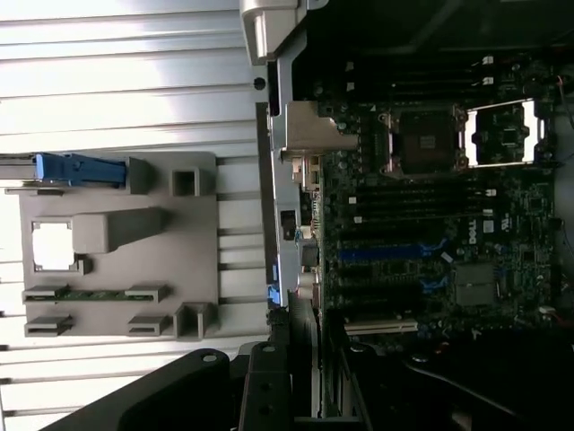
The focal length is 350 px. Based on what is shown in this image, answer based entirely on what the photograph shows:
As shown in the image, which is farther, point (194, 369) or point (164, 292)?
point (164, 292)

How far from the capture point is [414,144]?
1.231 feet

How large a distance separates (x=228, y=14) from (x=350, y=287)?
326 millimetres

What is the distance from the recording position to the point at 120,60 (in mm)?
385

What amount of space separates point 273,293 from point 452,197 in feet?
0.766

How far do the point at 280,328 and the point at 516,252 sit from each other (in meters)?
0.366

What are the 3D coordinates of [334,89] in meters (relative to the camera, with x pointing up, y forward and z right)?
(0.137, 0.370, 0.050)

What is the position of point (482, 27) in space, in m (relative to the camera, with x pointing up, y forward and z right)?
(0.174, 0.316, 0.178)

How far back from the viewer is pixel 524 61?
37.3 centimetres

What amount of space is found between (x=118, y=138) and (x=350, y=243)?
0.282 meters

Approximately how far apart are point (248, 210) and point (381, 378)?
0.320m

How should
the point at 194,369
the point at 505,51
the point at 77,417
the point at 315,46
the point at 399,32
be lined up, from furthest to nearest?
the point at 505,51, the point at 315,46, the point at 399,32, the point at 194,369, the point at 77,417

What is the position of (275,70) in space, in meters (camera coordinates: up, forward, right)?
(0.102, 0.240, -0.007)

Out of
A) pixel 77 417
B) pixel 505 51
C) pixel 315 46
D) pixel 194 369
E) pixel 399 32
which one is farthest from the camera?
pixel 505 51

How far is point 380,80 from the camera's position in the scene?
1.209ft

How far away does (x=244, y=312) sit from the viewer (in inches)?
16.10

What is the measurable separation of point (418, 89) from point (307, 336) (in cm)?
32.6

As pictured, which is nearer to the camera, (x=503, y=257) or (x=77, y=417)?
(x=77, y=417)

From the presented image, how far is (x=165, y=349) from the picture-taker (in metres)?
0.412

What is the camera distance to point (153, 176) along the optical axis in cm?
39.1

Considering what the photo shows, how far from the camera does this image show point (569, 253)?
392mm

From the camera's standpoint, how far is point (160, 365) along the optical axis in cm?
41.1

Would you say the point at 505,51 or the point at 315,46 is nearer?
the point at 315,46
